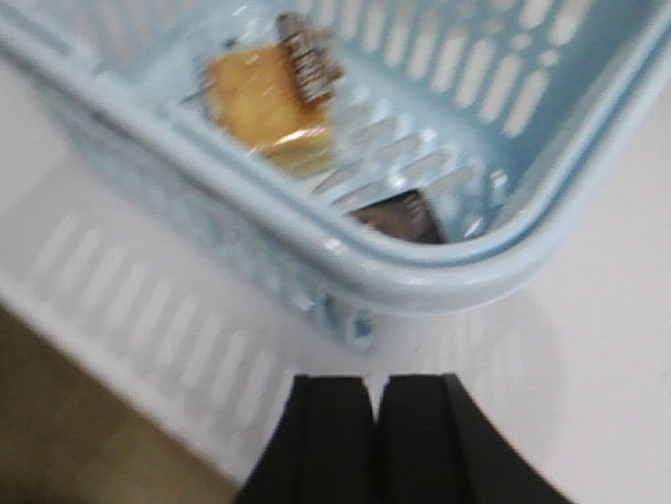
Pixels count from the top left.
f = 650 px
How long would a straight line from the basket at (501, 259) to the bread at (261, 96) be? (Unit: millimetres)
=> 232 mm.
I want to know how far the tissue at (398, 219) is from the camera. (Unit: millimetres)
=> 385 mm.
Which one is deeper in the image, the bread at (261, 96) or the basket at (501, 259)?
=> The bread.
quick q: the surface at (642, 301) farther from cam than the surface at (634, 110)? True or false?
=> True.
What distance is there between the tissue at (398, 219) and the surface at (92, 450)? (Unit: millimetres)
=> 914 mm.
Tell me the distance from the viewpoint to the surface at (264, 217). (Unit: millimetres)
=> 215 mm.
